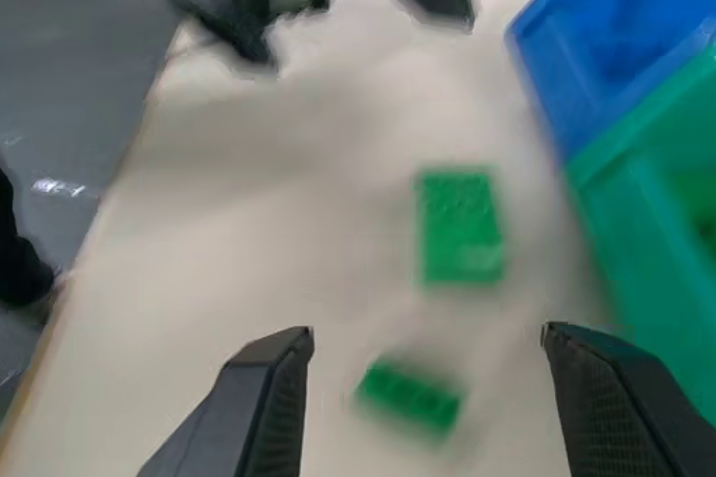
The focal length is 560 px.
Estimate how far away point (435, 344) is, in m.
0.198
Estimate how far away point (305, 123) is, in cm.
28.4
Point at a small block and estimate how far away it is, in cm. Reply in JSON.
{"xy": [409, 396], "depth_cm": 17.6}
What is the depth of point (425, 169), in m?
0.261
